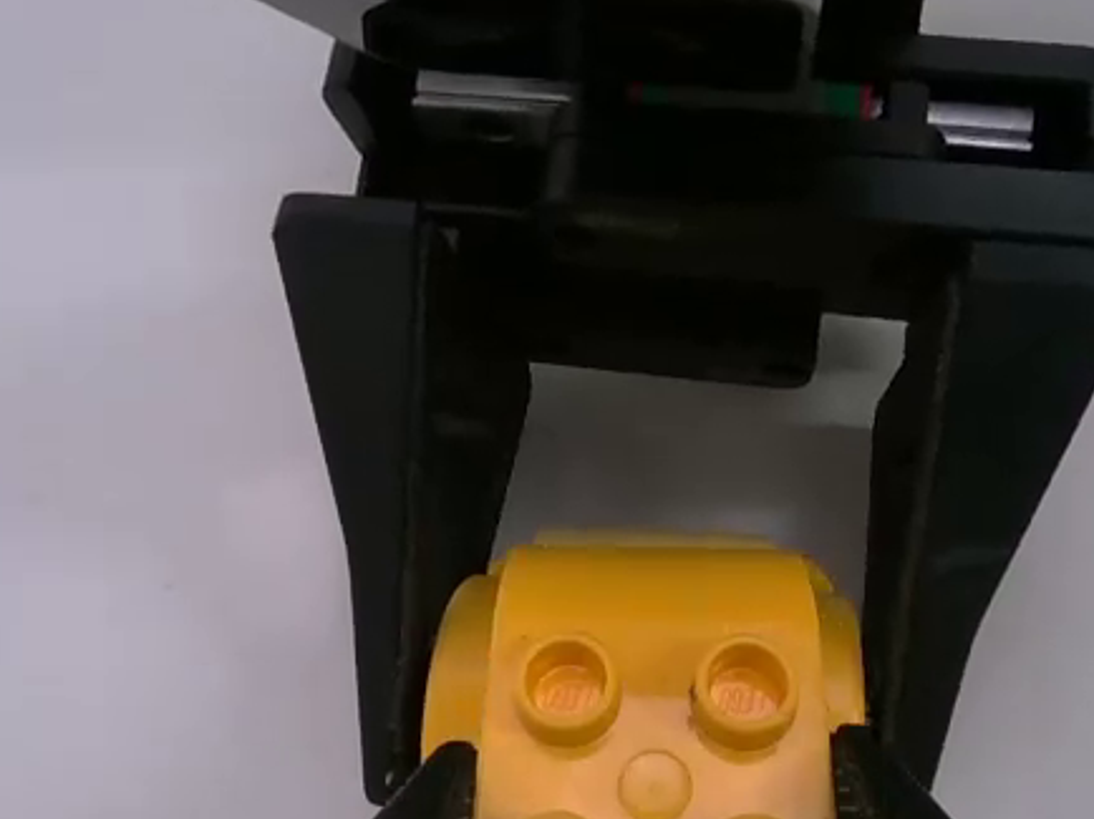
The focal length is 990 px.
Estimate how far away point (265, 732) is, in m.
0.151
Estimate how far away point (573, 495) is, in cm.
17.5
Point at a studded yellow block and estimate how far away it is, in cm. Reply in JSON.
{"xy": [646, 689], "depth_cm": 9.1}
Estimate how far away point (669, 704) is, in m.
0.090
